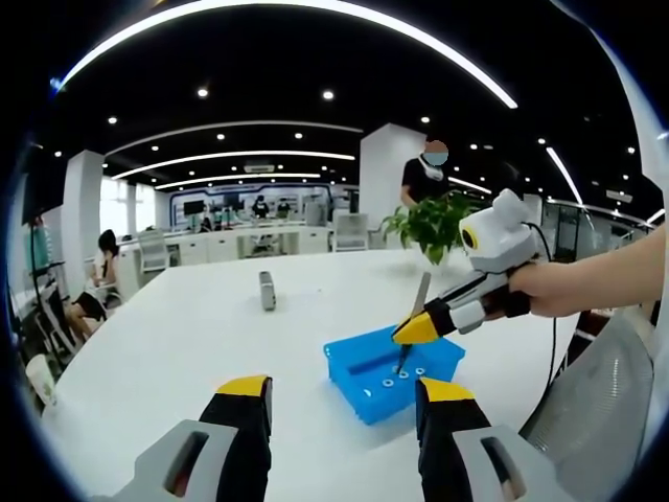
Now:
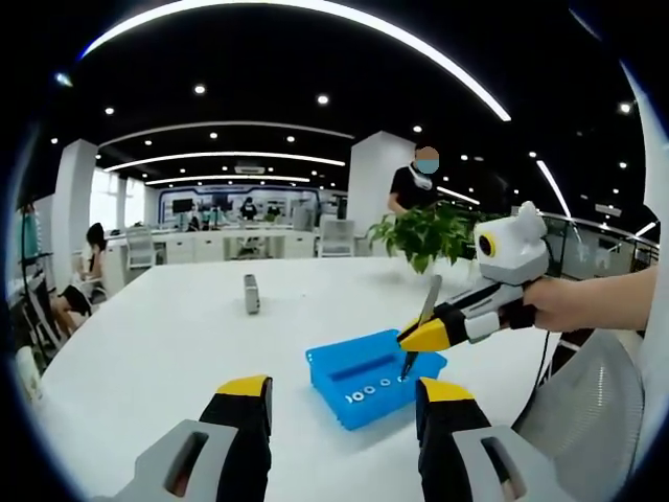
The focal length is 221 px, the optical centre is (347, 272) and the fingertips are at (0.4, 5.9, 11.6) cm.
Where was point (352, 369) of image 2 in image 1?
[370, 362]
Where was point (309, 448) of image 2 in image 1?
[326, 444]
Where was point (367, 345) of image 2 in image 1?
[384, 338]
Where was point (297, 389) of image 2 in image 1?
[314, 384]
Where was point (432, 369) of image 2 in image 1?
[449, 360]
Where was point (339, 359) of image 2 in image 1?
[356, 352]
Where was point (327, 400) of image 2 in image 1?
[345, 394]
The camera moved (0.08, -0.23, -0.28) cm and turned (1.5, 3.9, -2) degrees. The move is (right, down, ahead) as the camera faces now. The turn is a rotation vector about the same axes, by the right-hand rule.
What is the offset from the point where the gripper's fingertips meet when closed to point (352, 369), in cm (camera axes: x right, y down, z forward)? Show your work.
In image 1: (370, 362)
Lens distortion: small
Corrected for the turn = (370, 362) rotated by (-1.5, -3.9, 2) degrees = (352, 369)
Shift in x = 352 - 352 = 0 px, too small to triangulate
Estimated depth ≈ 31.9 cm
Right of the camera ≈ 0.8 cm
Down from the camera ≈ 15.1 cm
Offset = (right, down, depth) - fingertips = (0.8, 15.1, 31.9) - (0.4, 5.9, 11.6) = (0.4, 9.2, 20.3) cm
Between the fingers? no
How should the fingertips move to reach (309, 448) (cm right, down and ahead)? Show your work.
In image 1: (326, 444)
Lens distortion: too large to triangulate
Estimated depth ≈ 17.9 cm
Right of the camera ≈ -4.0 cm
Down from the camera ≈ 18.8 cm
Offset = (right, down, depth) - fingertips = (-4.0, 18.8, 17.9) - (0.4, 5.9, 11.6) = (-4.4, 12.9, 6.3) cm
Between the fingers? no
